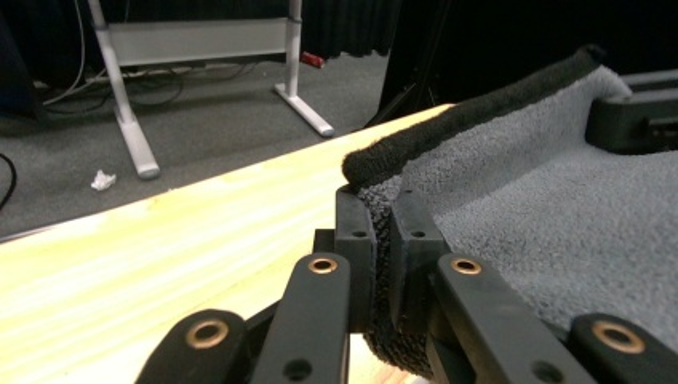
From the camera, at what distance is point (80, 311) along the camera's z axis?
9.30 inches

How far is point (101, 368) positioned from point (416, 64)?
1362mm

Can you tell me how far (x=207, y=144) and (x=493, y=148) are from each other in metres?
1.394

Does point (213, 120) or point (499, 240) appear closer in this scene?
point (499, 240)

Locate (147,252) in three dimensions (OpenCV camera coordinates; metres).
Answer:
(-0.154, 0.048, 0.278)

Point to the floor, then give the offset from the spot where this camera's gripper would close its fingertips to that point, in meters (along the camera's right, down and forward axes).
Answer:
(199, 130), offset (-0.594, -0.266, 1.330)

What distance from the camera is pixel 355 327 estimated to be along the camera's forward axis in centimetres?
7.9

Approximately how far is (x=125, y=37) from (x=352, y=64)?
4.438 ft

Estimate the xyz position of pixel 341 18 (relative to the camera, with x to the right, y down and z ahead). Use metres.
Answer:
(0.012, -1.062, 2.110)

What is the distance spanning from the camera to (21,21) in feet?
4.224

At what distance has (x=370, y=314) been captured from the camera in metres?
0.080

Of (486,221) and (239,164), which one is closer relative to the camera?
(486,221)

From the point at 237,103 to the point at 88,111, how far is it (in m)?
0.602

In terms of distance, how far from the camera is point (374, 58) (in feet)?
7.816

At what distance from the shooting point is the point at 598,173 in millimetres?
143

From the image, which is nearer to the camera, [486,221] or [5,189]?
[486,221]

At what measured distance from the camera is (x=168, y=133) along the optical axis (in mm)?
1394

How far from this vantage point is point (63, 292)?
244mm
